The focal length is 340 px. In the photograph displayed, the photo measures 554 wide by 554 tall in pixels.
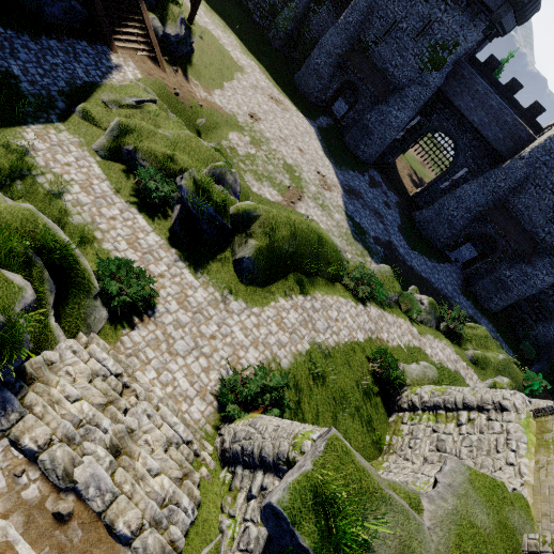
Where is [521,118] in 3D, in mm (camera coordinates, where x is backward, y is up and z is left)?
(-34138, 15094, -23008)

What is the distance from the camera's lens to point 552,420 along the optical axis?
1115 cm

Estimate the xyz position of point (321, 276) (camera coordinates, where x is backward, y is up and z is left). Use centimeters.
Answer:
(-1679, 3, -208)

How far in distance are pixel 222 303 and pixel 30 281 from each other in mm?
6243

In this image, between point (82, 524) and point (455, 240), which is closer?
point (82, 524)

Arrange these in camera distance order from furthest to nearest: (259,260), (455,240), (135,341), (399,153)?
(399,153) → (455,240) → (259,260) → (135,341)

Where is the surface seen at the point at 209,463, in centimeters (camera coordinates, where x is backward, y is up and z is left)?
(-879, -481, 178)

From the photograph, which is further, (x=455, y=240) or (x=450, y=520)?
(x=455, y=240)

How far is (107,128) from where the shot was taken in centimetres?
1416

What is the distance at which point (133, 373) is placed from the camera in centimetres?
898

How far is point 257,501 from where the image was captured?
7425 millimetres

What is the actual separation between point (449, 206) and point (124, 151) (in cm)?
3016

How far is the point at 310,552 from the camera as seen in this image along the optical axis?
217 inches

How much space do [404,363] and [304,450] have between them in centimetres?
1124

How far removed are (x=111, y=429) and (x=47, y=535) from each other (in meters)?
2.06

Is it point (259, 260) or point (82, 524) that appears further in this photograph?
point (259, 260)

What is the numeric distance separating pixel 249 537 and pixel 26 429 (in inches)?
186

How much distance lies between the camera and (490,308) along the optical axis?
35217mm

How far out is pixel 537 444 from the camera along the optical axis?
35.3 feet

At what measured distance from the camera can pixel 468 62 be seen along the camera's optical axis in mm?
34345

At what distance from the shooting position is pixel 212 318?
38.7ft

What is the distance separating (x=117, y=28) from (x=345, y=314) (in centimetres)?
1929

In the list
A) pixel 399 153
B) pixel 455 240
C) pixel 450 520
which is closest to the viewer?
pixel 450 520
